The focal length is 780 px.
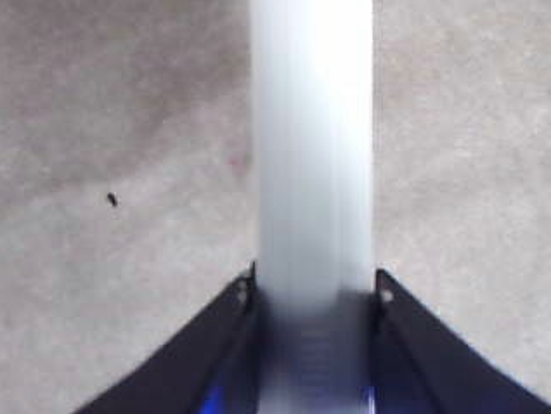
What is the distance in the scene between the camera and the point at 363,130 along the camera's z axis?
0.364ft

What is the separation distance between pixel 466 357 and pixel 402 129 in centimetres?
19.2

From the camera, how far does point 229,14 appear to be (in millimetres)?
280

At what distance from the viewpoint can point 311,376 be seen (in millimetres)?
118

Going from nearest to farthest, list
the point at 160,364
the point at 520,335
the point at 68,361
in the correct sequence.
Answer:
the point at 160,364 → the point at 68,361 → the point at 520,335

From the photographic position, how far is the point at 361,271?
11.5 cm

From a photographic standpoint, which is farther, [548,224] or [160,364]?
[548,224]

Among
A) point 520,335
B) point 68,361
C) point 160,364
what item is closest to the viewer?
point 160,364

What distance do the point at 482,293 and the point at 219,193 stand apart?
0.100 metres

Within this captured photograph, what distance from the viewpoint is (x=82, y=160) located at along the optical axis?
0.879 ft

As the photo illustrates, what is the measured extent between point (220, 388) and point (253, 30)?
0.049 metres

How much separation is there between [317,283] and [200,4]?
188 millimetres

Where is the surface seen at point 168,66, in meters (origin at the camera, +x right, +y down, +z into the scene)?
(-0.037, -0.049, 0.275)

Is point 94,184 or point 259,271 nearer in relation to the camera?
point 259,271

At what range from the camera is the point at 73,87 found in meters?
0.270

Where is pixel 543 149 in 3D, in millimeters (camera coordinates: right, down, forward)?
(101, -21, 291)

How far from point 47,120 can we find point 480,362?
0.670 ft

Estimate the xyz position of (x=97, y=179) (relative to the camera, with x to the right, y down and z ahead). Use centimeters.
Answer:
(-5.9, -1.0, 26.8)

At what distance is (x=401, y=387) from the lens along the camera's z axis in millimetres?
103

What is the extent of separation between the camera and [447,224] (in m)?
0.283

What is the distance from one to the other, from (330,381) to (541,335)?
0.188 m

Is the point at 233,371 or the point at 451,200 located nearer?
the point at 233,371

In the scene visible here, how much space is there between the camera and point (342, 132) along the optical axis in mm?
109
